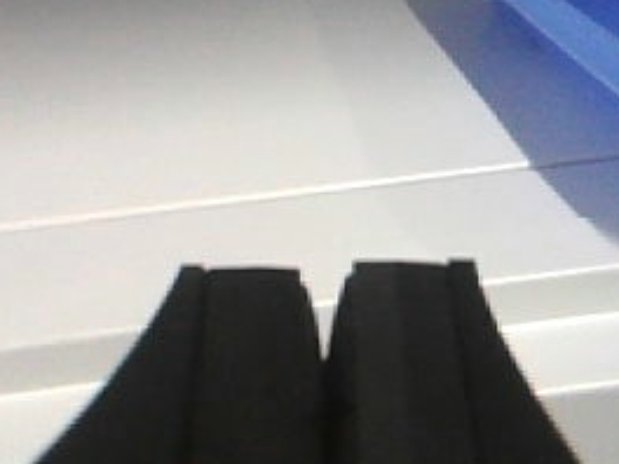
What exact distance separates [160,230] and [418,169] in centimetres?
6.6

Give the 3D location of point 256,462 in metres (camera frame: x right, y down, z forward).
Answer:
(-0.004, 0.016, 0.088)

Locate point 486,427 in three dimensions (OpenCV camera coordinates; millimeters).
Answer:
(13, 15, 91)

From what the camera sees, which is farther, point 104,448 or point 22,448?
point 22,448

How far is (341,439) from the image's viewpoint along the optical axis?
90 mm

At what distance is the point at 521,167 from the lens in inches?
11.31

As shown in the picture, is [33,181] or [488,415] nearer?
[488,415]

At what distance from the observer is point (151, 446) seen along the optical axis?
0.088 m

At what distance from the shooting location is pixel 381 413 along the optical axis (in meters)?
0.091

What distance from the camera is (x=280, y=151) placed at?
12.37 inches

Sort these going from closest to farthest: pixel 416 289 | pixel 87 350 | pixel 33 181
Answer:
pixel 416 289, pixel 87 350, pixel 33 181

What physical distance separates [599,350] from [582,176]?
0.217 feet

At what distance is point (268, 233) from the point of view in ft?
0.892

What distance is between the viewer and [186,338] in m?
0.102

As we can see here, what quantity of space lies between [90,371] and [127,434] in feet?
0.476

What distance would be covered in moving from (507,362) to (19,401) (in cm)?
14.3

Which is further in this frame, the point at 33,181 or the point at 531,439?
the point at 33,181

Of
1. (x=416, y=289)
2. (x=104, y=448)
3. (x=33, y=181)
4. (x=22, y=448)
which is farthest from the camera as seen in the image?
(x=33, y=181)

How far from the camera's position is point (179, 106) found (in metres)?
0.353

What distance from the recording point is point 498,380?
97 mm

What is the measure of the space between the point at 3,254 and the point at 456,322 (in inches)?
7.52

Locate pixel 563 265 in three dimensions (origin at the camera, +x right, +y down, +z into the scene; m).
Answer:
(0.053, 0.007, 0.244)
